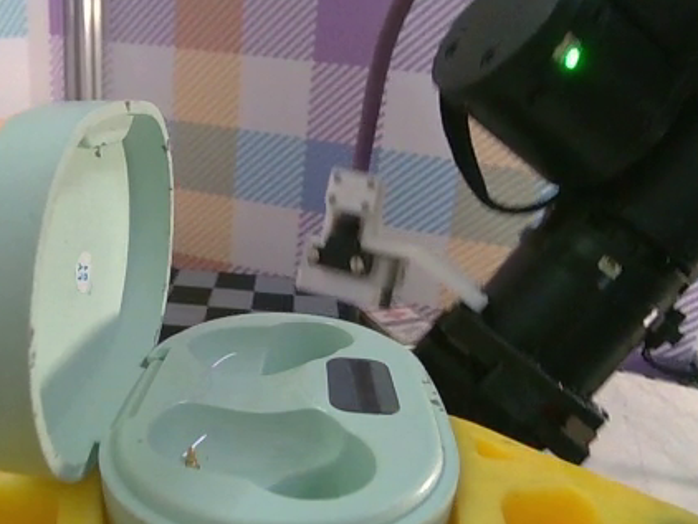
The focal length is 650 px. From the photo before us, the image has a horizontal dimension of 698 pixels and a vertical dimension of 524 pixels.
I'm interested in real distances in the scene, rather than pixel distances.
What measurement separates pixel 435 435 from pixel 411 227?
2.247 ft

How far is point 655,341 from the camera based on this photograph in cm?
25.1

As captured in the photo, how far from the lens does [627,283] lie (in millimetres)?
235

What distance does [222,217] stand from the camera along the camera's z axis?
81.2cm

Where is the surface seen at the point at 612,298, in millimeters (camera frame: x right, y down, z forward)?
(90, 12, 235)

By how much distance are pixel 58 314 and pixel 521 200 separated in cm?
67.7

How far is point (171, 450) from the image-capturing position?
0.233ft

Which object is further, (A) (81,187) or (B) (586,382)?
(B) (586,382)

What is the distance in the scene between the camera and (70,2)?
73.1 centimetres

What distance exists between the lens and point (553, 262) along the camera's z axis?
244mm

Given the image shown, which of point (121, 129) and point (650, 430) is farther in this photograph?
point (650, 430)

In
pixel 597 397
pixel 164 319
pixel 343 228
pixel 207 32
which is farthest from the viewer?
pixel 207 32

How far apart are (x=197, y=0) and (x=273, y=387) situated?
736 mm

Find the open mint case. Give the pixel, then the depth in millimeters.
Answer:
(272,466), 72 millimeters

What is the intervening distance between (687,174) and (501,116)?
7.0 cm

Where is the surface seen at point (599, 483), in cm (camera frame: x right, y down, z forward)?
(2.7, 2.4, 7.5)

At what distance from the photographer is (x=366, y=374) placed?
0.290ft

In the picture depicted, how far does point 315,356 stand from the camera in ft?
0.332
